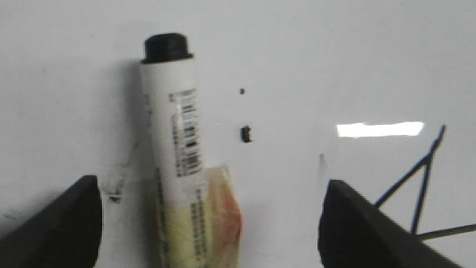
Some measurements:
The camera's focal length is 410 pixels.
### Would a move to the left bring the gripper in line with the marker at <167, 66>?
(1) Yes
(2) No
(1) Yes

### What's the remaining forward stroke to the marker at <167, 66> (cm)?
1.6 cm

### In the robot's wrist image, does the tool tip move up or down to aim at the marker at <167, 66>?
(1) down
(2) up
(2) up

